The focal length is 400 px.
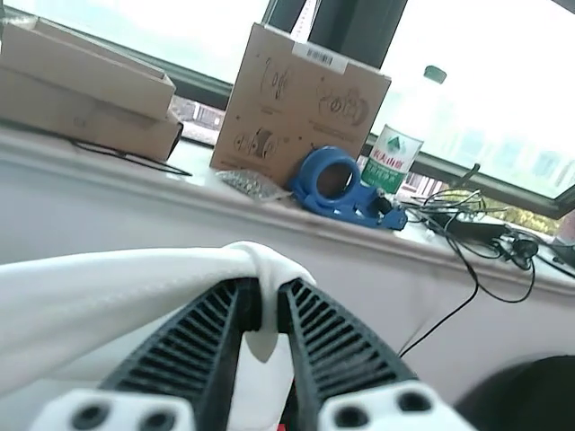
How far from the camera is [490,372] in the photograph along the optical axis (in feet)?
2.359

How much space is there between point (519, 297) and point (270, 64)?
0.511 metres

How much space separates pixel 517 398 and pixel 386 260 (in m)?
0.429

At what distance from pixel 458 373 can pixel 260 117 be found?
0.551m

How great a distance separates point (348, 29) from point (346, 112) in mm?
207

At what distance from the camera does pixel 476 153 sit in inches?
41.19

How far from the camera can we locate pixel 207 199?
44.5 cm

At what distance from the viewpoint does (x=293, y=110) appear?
1.583ft

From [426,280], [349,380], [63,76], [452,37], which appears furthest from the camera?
[452,37]

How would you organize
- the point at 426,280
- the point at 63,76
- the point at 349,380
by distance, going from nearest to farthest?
the point at 349,380 < the point at 63,76 < the point at 426,280

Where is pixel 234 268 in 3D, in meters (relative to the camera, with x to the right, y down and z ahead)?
(-0.020, 0.017, 0.128)

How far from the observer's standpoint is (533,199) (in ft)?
3.762

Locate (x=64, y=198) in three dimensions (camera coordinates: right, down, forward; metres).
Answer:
(-0.239, -0.017, 0.417)

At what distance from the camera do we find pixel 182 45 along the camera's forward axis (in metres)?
0.823

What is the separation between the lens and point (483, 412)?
2.480ft

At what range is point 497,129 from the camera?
1.028 m

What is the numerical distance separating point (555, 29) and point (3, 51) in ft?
3.494

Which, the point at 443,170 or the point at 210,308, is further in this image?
the point at 443,170

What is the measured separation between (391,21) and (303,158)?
0.296 m

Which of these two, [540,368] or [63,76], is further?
[540,368]

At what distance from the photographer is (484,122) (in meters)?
1.010

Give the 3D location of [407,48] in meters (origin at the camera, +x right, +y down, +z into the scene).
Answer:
(0.237, -0.362, 0.876)

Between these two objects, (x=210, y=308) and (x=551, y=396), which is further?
(x=551, y=396)
